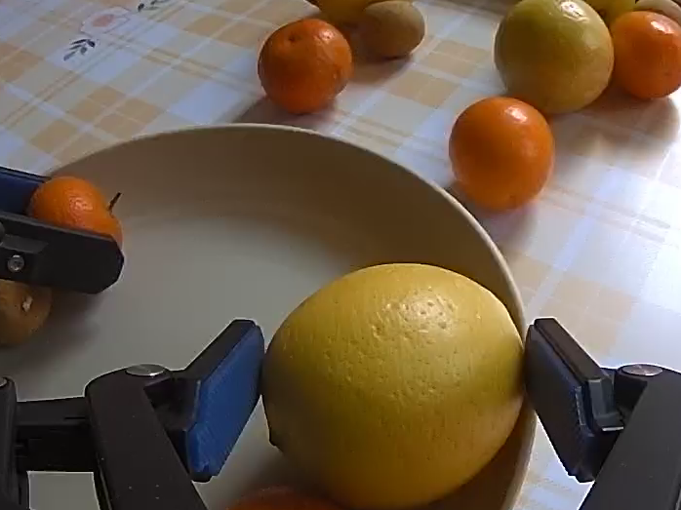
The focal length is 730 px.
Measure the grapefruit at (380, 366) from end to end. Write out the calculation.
Real span ≈ 4.8 cm
Opposite edges: (310, 297), (482, 468)
Apparent span = √((482 − 310)² + (468 − 297)²) = 243 px
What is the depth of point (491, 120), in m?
0.240
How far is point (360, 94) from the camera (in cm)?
31.1
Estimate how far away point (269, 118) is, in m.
0.302
